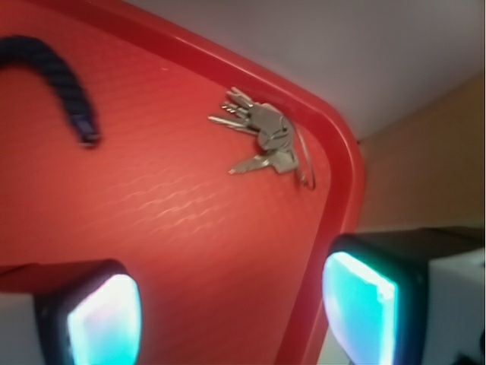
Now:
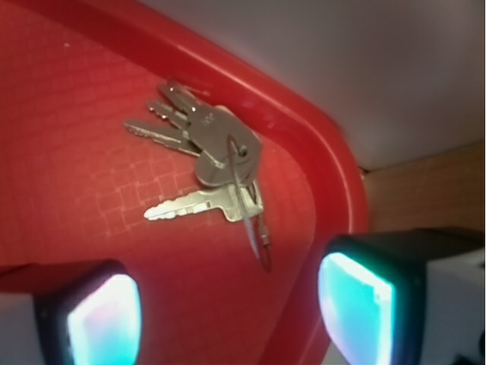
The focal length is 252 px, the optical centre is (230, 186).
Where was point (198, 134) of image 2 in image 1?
[257, 120]
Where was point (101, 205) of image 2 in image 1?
[200, 166]
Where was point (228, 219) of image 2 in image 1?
[278, 171]
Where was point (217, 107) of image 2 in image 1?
[264, 104]
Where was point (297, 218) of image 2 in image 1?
[319, 172]
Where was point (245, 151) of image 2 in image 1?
[286, 128]
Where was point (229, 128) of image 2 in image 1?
[273, 116]
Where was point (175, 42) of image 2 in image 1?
[237, 65]
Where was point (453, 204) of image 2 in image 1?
[412, 144]
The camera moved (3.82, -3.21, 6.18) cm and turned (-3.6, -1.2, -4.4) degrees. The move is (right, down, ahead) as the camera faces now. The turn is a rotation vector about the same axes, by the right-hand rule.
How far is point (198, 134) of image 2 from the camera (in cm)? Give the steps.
In image 1: (257, 120)
Lens distortion: small
Corrected for the turn = (257, 120) rotated by (3.6, 1.2, 4.4) degrees = (269, 105)
Disparity in x = 269 − 198 = 71 px
Pixels from centre = 269 − 230 = 39 px
Depth = (focal length × move right − pixels from centre × move ahead) ÷ disparity = (252 × 3.82 − 39 × 6.18) ÷ 71 = (962.64 − 241.02) ÷ 71 = 721.62 ÷ 71 = 10.2 cm
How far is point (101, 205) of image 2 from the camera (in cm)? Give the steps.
In image 1: (200, 166)
Lens distortion: small
Corrected for the turn = (200, 166) rotated by (3.6, 1.2, 4.4) degrees = (207, 148)
Disparity in x = 207 − 101 = 106 px
Pixels from centre = 207 − 230 = -23 px
Depth = (focal length × move right − pixels from centre × move ahead) ÷ disparity = (252 × 3.82 − (-23) × 6.18) ÷ 106 = (962.64 − (-142.14)) ÷ 106 = 1104.78 ÷ 106 = 10.4 cm
